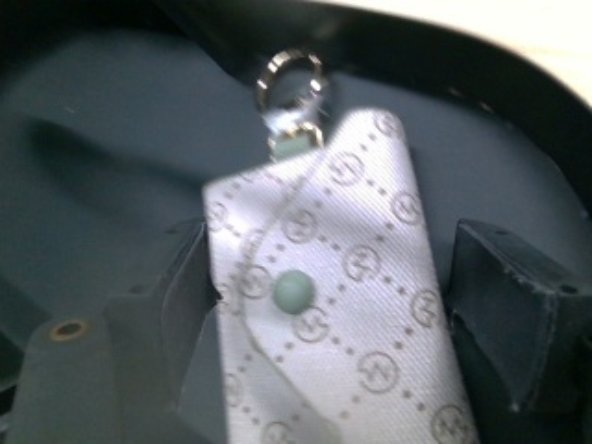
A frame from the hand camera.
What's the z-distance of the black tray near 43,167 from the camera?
18.1 cm from the camera.
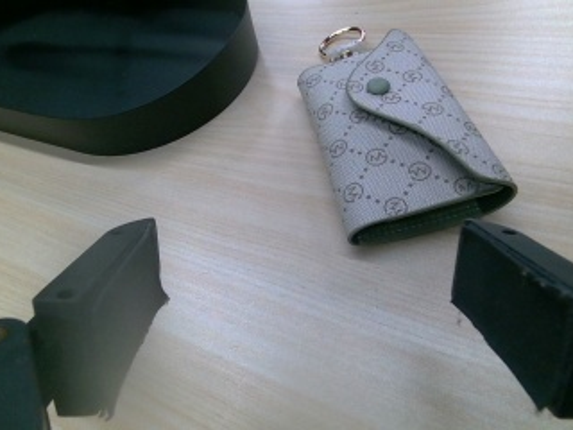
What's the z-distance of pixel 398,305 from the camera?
14.8 cm from the camera.
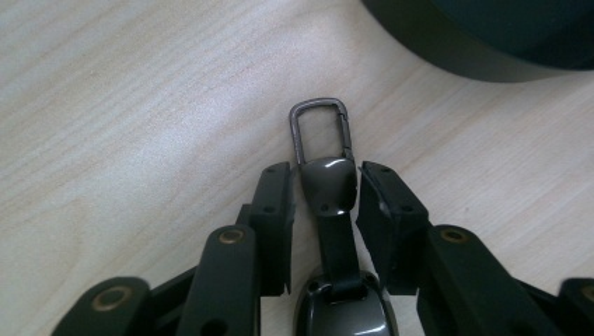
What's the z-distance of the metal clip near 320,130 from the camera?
11.5 cm from the camera.
